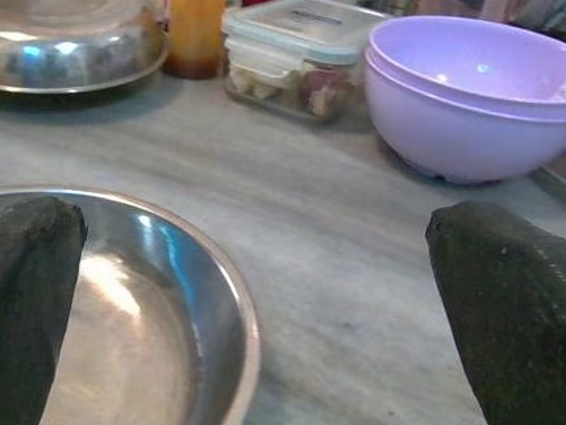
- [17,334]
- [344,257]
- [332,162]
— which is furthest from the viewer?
[332,162]

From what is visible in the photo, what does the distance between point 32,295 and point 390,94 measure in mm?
296

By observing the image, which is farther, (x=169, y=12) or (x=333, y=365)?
(x=169, y=12)

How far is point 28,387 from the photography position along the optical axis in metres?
0.071

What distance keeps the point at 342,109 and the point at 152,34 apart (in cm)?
15.0

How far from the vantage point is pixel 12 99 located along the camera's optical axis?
35.0 centimetres

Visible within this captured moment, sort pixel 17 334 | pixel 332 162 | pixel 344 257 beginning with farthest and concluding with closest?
pixel 332 162 > pixel 344 257 > pixel 17 334

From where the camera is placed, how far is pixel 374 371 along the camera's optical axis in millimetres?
204

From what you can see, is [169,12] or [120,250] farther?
[169,12]

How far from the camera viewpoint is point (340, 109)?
392 mm

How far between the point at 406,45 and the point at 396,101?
77mm

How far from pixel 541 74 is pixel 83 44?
0.996 feet

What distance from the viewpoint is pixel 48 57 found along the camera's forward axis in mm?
335

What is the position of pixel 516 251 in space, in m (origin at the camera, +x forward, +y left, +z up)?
(0.076, -0.032, -0.005)

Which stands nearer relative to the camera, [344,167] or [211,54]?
[344,167]

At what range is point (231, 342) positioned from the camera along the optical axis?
0.178 meters

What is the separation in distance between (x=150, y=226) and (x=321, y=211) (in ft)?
0.361

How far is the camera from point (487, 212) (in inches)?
3.54

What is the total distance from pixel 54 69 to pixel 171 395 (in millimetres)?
250

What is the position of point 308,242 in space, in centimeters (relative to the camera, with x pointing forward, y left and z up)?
(26.7, -1.2, -1.5)

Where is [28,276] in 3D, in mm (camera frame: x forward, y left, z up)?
(69, 34, -9)

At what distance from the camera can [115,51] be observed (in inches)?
13.91

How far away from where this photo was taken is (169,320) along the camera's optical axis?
0.200 meters
